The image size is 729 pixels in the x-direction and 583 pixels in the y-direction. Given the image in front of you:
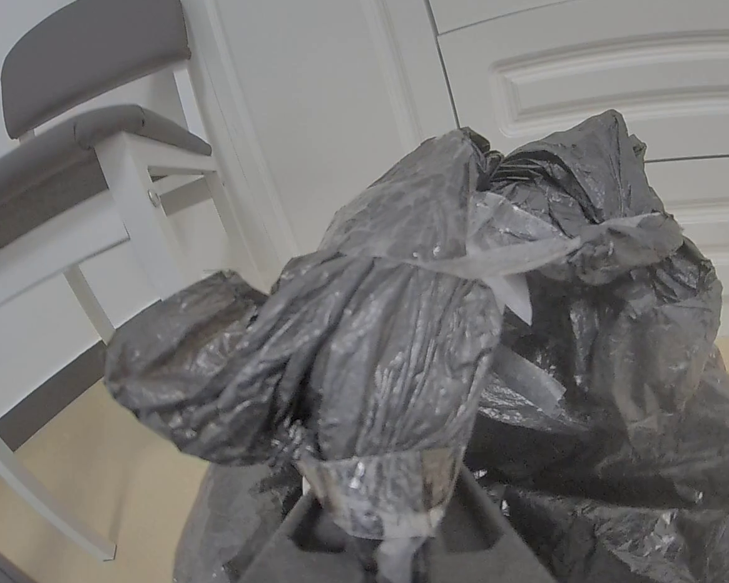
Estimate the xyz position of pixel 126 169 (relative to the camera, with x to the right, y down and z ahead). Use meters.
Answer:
(-0.166, -0.080, 0.186)

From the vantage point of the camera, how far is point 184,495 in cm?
40.2

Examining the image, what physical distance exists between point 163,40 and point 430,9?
44.1cm

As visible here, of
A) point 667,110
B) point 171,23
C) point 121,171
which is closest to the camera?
point 121,171

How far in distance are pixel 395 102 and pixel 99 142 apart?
1.068 ft

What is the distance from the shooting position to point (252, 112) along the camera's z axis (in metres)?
0.477

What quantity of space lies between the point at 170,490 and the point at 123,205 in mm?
439

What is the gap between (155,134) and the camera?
226 mm

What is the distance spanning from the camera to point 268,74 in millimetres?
424

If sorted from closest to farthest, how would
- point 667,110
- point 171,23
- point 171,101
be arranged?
point 667,110, point 171,23, point 171,101

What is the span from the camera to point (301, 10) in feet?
1.127

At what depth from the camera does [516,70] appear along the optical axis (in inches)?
11.00

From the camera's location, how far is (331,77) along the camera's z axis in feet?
1.260

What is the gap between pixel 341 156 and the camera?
0.447 m

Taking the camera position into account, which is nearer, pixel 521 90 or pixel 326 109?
pixel 521 90

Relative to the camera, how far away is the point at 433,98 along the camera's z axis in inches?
13.42

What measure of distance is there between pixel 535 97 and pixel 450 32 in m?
0.122

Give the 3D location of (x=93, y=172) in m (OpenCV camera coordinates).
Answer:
(-0.193, -0.078, 0.181)

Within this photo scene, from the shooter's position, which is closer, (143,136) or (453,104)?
(143,136)

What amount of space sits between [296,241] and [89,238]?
1.335 feet

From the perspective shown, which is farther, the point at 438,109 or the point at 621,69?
the point at 438,109

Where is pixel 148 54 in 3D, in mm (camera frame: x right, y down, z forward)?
(-370, -382, 398)

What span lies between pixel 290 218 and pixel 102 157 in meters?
0.395
